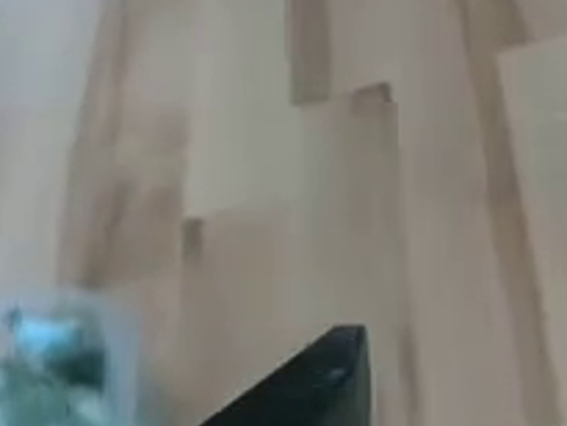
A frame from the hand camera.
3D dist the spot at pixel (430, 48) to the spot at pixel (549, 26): 49 millimetres
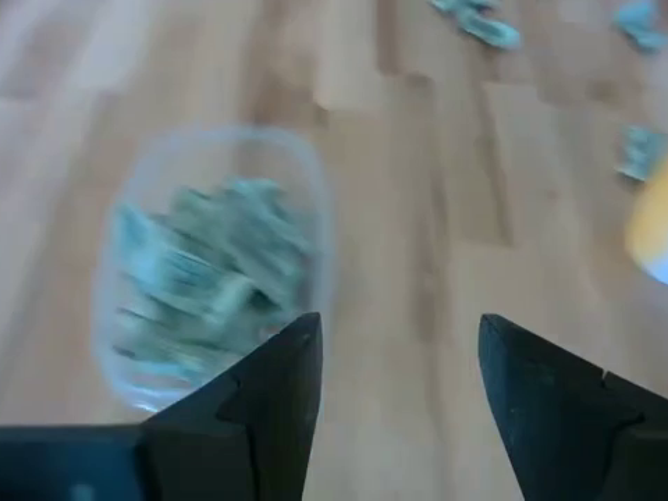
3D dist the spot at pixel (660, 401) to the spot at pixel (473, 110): 307 millimetres
